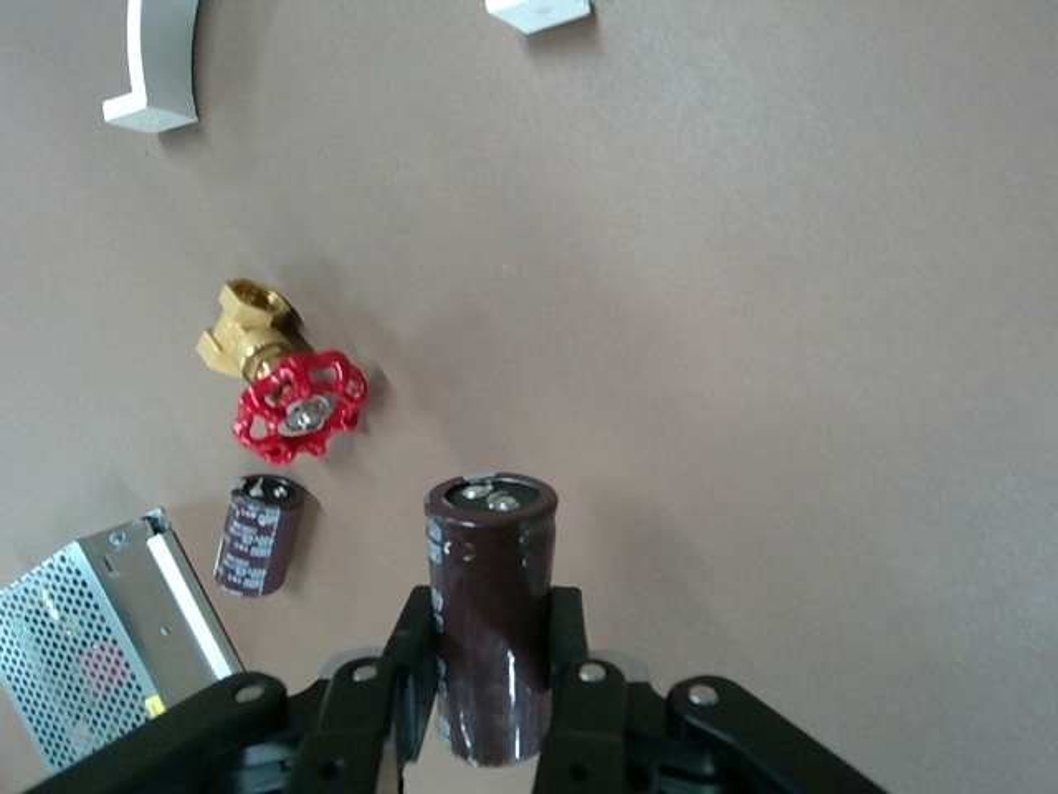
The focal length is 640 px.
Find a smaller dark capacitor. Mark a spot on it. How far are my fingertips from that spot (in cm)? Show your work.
Where the fingertips would meet: pixel (494, 646), depth ≈ 16.4 cm
Smaller dark capacitor: pixel (260, 535), depth ≈ 26.7 cm
Ahead = object depth − fingertip depth = 26.7 − 16.4 = 10.3 cm
Right of the fingertips ≈ -10.4 cm
Down from the fingertips ≈ -0.7 cm
Distance = √(ahead² + right² + down²) = √(10.3² + (-10.4)² + (-0.7)²) = 14.7 cm
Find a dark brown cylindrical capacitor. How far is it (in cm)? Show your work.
Position in the image: (491, 616)
Opposite edges: (435, 620), (549, 620)
Apparent size = 549 − 435 = 114 px
True size ≈ 2.6 cm
Distance from the camera = focal length × true size / apparent size = 640 × 2.6 / 114 = 14.6 cm
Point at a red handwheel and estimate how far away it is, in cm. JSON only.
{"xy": [285, 381], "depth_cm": 22.6}
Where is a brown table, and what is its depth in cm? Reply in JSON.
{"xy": [794, 331], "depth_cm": 20.3}
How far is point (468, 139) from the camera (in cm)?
23.1
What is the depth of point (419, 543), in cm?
26.8
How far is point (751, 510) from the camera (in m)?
0.217
